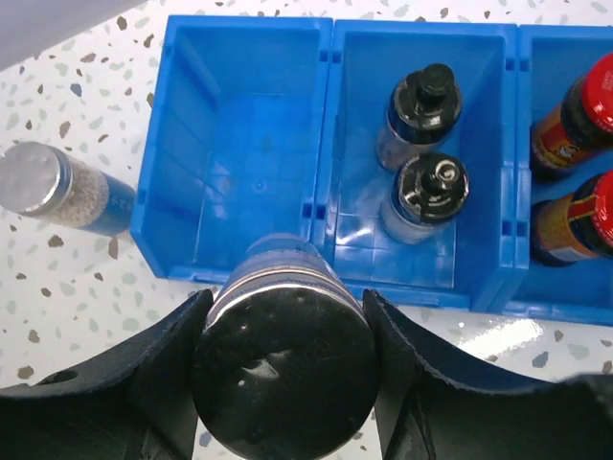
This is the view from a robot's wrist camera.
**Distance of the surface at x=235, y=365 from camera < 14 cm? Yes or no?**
yes

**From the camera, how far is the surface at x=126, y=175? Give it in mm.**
roughly 436 mm

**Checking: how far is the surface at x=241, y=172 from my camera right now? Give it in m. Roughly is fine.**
roughly 0.42 m

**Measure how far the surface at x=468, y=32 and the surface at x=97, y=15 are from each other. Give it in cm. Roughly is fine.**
roughly 46 cm

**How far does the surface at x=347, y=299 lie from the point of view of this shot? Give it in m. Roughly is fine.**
roughly 0.11 m

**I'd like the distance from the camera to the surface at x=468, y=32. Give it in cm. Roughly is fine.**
roughly 31 cm

